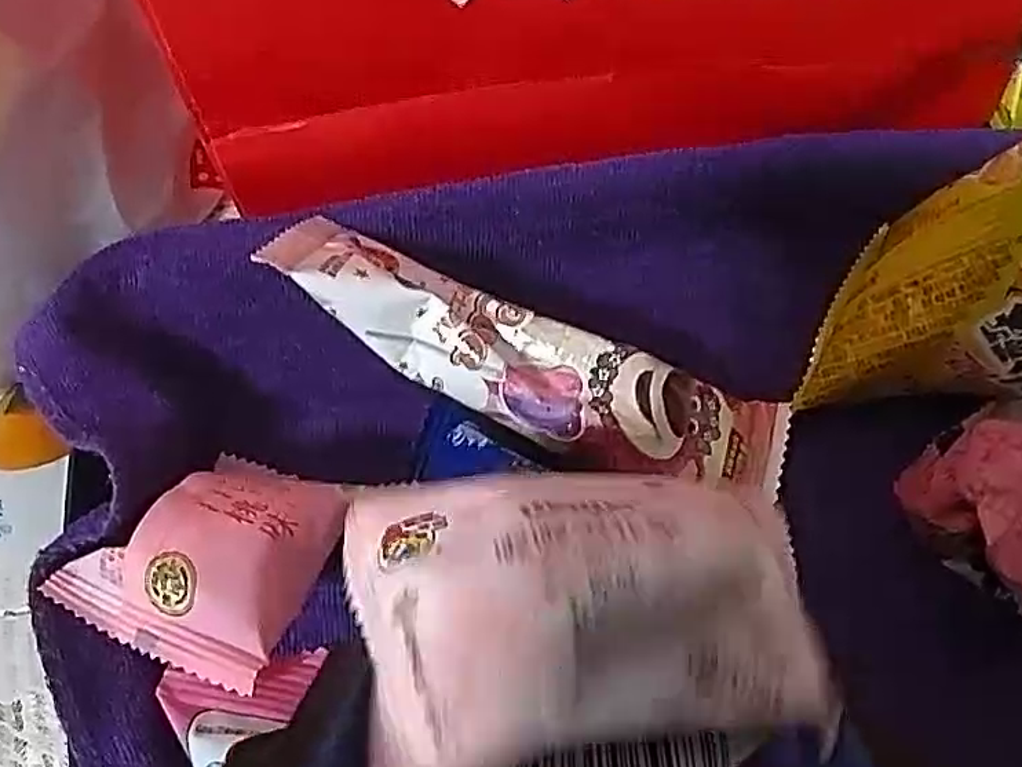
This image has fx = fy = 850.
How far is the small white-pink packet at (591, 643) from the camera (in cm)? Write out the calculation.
Actual span ≈ 3.5 cm
Edge pixels: (570, 475), (604, 741)
Span in pixels = √((604 - 570)² + (741 - 475)²) = 268 px
Depth = focal length · actual span / span in pixels = 850 · 3.5 / 268 = 11.1 cm
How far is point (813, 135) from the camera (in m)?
0.199
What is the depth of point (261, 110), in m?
0.177
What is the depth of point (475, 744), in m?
0.097
